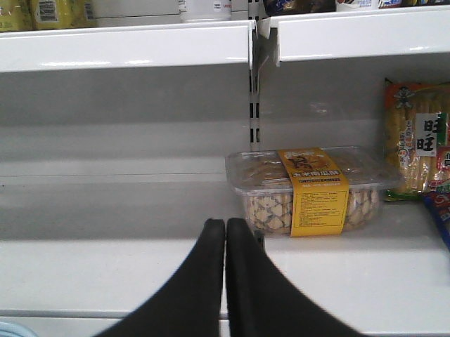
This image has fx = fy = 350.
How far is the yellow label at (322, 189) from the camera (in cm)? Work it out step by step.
Actual size ~ 7.3 cm
Edge pixels: (293, 194), (348, 186)
Size in pixels = sqrt((348 - 293)**2 + (194 - 186)**2) = 56 px
Distance = focal length * actual size / size in pixels = 350 * 7.3 / 56 = 45.6 cm
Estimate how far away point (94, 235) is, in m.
0.54
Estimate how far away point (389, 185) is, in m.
0.46
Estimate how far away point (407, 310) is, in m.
0.37
